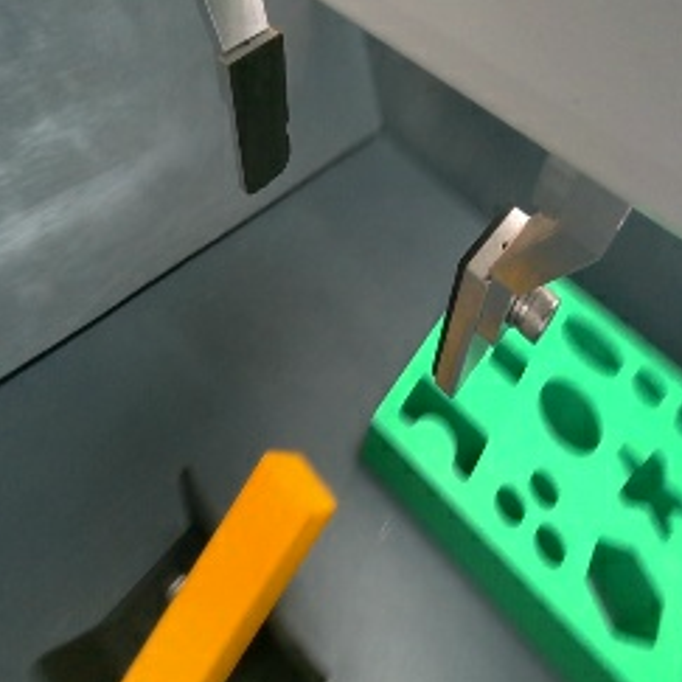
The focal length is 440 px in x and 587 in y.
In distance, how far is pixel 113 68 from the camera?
1.248 feet

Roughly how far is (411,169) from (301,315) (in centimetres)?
23.8

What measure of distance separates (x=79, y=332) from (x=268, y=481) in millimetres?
260

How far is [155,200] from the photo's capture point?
401 millimetres

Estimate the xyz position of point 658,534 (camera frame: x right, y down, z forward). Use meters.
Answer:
(0.231, 0.106, 0.323)

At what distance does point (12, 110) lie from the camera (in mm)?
336

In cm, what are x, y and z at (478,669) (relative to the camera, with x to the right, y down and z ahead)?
(9.6, 17.2, 30.6)

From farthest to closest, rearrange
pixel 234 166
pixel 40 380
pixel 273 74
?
pixel 234 166
pixel 40 380
pixel 273 74

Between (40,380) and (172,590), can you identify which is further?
(40,380)

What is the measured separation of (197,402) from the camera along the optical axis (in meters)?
0.360

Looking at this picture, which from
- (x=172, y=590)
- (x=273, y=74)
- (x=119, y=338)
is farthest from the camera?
(x=119, y=338)

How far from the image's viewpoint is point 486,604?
327 mm

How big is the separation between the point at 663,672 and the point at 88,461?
0.403m

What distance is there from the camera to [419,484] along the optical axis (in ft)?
1.055

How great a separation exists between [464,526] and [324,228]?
279 mm

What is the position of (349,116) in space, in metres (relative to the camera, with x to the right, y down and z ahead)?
(0.010, -0.212, 0.549)

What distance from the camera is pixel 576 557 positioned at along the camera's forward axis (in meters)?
0.303

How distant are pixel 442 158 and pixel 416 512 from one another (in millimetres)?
343

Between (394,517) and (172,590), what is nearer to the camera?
(172,590)

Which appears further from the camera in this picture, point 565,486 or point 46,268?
point 46,268

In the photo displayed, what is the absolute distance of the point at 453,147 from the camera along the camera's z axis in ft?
1.748

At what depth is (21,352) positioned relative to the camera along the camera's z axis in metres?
0.338

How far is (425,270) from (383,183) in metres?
0.111
